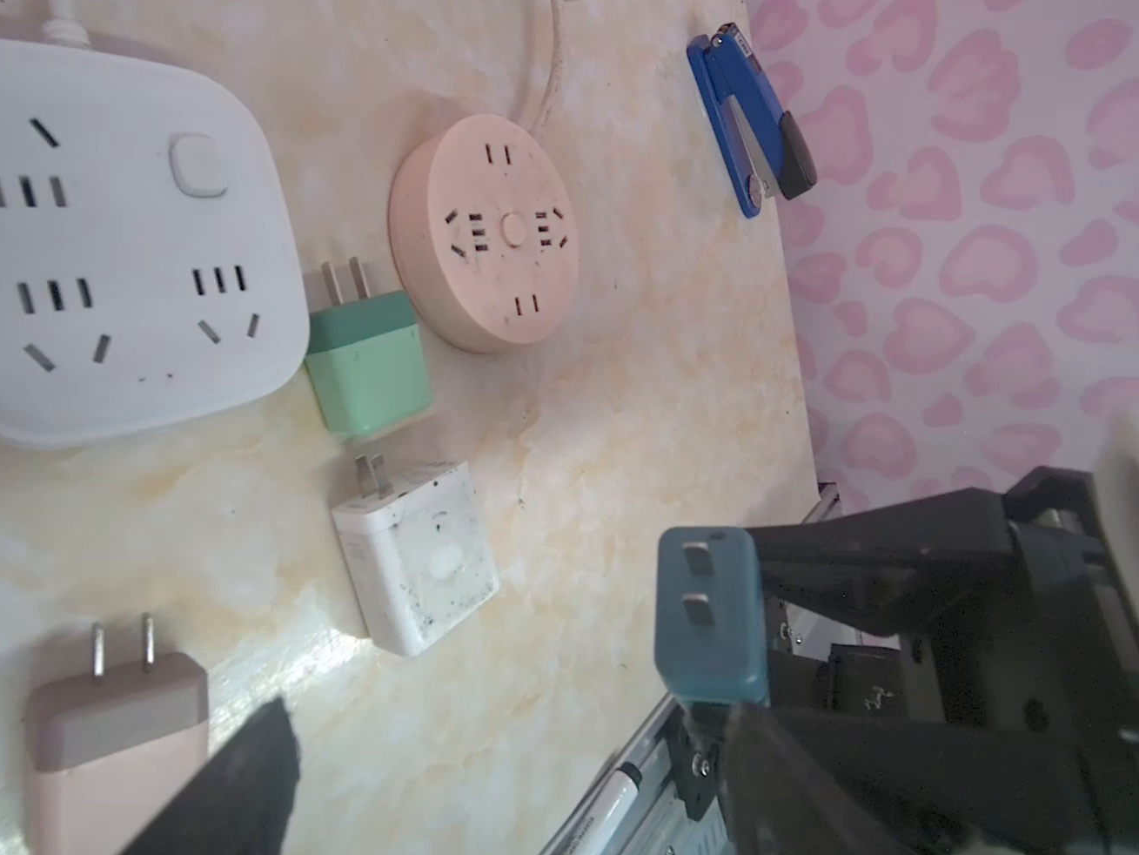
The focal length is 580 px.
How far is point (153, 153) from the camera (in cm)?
17.0
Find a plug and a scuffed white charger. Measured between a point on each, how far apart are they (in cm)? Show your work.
Plug: at (117, 727), depth ≈ 15.8 cm
Scuffed white charger: at (414, 535), depth ≈ 22.4 cm
Gap across the image ≈ 7.8 cm
Depth gap = 22.4 - 15.8 = 6.6 cm
Total distance = sqrt(gap across the image^2 + depth gap^2) = sqrt(7.8^2 + 6.6^2) = 10.2 cm
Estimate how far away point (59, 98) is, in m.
0.155
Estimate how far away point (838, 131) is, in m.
0.603
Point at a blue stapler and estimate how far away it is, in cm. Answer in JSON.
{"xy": [762, 144], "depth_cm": 49.8}
